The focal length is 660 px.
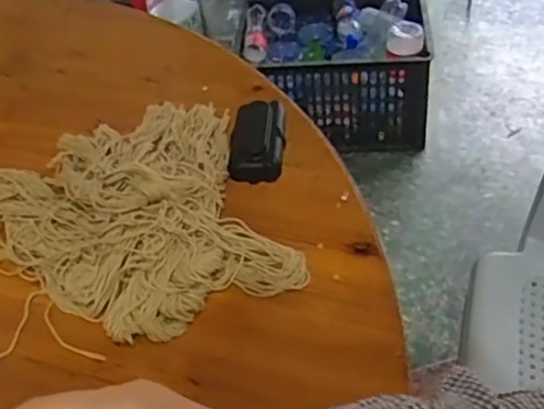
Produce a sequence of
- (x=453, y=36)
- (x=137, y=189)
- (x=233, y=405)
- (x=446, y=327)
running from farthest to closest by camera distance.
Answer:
(x=453, y=36) → (x=446, y=327) → (x=137, y=189) → (x=233, y=405)

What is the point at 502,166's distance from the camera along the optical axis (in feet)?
5.508

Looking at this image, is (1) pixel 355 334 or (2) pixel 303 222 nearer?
(1) pixel 355 334

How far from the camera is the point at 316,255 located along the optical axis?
556 mm

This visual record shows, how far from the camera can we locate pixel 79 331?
52.3cm

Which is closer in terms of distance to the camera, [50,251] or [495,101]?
[50,251]

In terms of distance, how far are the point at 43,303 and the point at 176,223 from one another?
0.421ft

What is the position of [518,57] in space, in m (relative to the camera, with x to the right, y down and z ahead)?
(0.751, -0.447, 2.008)

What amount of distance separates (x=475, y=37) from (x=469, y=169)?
59.5cm

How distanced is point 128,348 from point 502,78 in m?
1.705

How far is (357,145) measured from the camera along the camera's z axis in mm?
1802

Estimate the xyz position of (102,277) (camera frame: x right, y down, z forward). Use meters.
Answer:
(-0.135, 0.058, 0.527)

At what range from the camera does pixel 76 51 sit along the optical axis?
81.6 cm

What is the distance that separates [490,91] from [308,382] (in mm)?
1616

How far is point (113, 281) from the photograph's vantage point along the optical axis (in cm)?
52.0

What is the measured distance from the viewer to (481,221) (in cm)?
157.3

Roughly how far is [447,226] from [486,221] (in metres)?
0.094

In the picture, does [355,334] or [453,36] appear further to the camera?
[453,36]

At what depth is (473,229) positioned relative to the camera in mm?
1554

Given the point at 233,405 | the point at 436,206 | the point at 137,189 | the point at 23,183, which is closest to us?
the point at 233,405

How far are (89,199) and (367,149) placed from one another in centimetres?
132.0

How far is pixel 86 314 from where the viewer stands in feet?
1.735

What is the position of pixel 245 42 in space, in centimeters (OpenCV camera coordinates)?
(-6.8, -41.9, 172.4)
